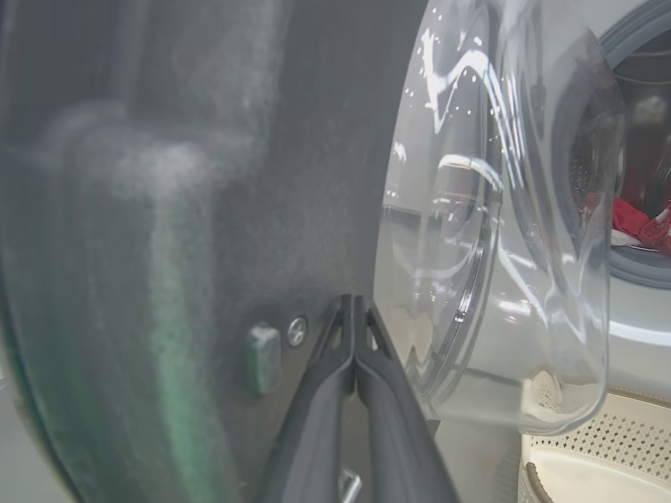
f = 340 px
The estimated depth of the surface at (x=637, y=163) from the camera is 60.5 cm.
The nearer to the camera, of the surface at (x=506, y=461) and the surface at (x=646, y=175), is the surface at (x=506, y=461).
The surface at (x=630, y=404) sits 44.7 cm from the camera.
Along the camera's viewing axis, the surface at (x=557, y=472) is 46.4 cm out.
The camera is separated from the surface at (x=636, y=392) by 44.1 cm.
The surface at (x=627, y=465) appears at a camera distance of 46.5 cm.
